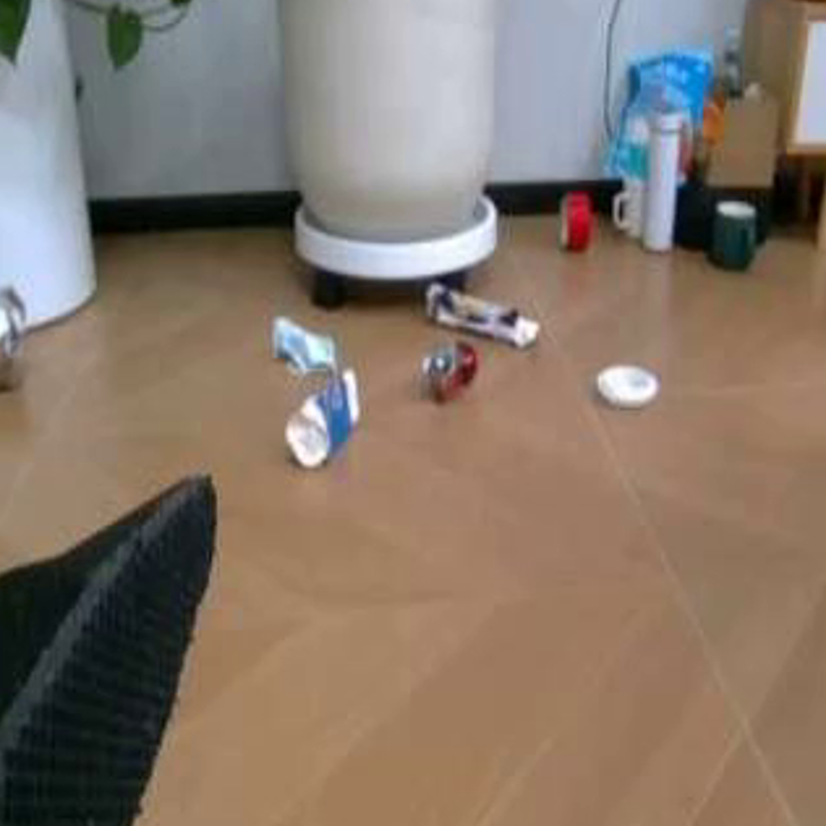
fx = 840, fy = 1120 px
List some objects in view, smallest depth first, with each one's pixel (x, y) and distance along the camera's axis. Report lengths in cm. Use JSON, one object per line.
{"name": "red can", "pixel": [448, 369], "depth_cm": 126.5}
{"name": "white round lid", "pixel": [626, 385], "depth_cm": 129.4}
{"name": "crumpled paper", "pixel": [304, 351], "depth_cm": 136.0}
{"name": "dark green mug", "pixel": [735, 226], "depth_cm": 172.4}
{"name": "white bottle", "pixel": [660, 197], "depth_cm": 180.4}

